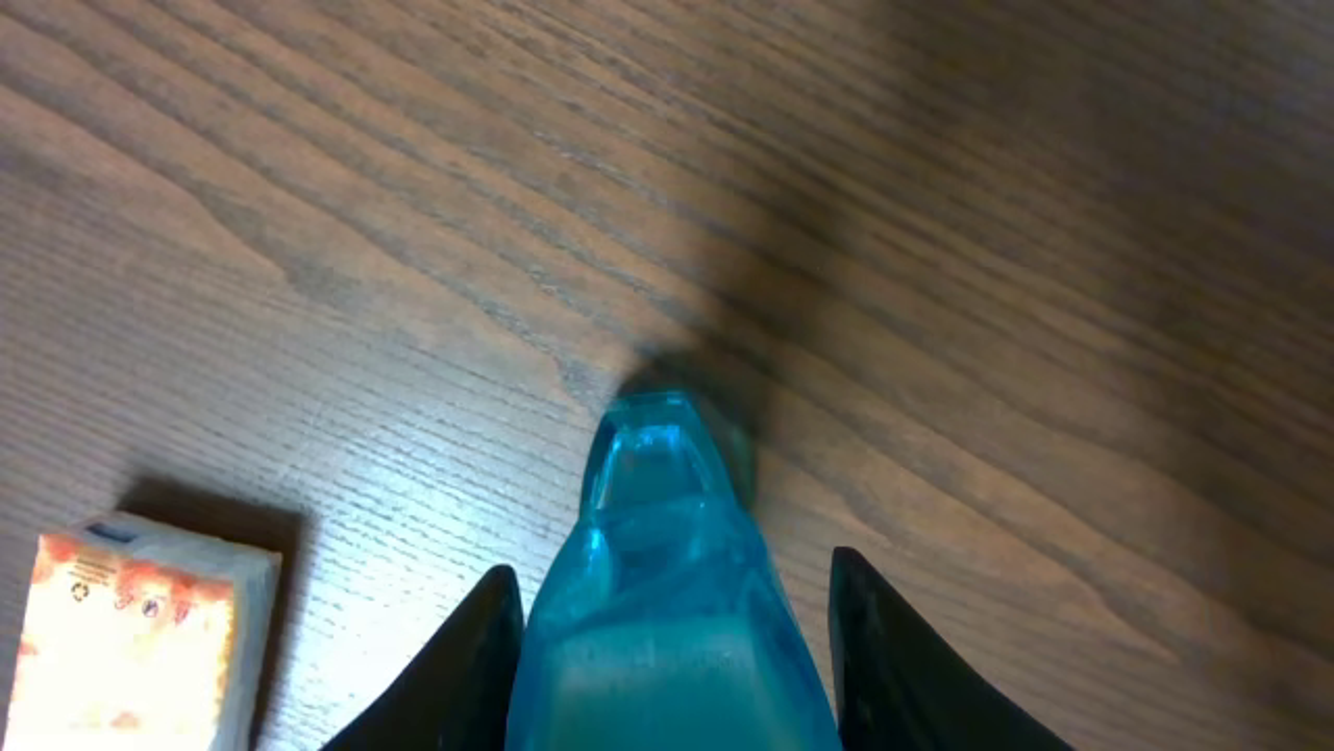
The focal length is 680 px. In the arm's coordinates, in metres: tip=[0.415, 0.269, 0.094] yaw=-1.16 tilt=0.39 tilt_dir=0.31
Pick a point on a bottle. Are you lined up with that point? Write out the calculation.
Bottle: at (663, 658)
Where the gripper would land: (659, 620)
Offset right in the picture ≈ 0.000 m
Offset up in the picture ≈ -0.001 m
Picture right, in the arm's axes = (cos(yaw), sin(yaw)) = (cos(-1.16), sin(-1.16)) = (0.399, -0.917)
Picture up, in the arm's axes = (-sin(yaw), cos(yaw)) = (0.917, 0.399)
Move = offset right × picture right + offset up × picture up = 0.000 × (0.399, -0.917) + (-0.001) × (0.917, 0.399) = (-0.001, 0.000) m
New position = tip + move = (0.415, 0.269) + (-0.001, 0.000) = (0.414, 0.269) m
Length of the move = √((-0.001)² + 0.000²) = 0.001 m
Lined up (within 0.02 m)? 0.001 < 0.02, so yes
